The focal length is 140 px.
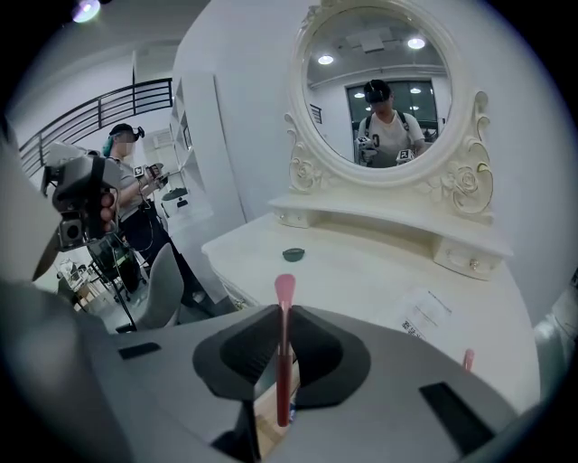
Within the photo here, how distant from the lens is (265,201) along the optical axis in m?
0.844

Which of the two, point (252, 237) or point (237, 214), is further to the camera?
point (237, 214)

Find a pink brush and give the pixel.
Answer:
(284, 361)

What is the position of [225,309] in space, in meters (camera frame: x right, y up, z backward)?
(-0.533, -0.626, -1.063)

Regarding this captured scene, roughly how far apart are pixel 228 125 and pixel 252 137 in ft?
1.028

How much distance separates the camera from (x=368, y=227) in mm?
409

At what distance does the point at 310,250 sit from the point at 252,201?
737 mm

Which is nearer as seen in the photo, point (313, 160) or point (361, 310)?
point (361, 310)

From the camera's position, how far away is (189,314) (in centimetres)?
102.0

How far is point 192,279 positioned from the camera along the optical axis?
1086 millimetres

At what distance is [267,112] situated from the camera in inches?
20.48

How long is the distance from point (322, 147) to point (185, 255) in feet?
3.530

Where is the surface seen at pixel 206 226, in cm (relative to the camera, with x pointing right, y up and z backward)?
(-60.4, 8.8, -94.8)

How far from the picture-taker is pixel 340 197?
0.441 m

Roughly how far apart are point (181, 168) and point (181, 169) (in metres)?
0.012

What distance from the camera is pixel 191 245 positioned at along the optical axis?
89.1cm

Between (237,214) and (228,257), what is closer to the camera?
(228,257)

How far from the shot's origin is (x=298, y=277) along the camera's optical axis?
0.944ft
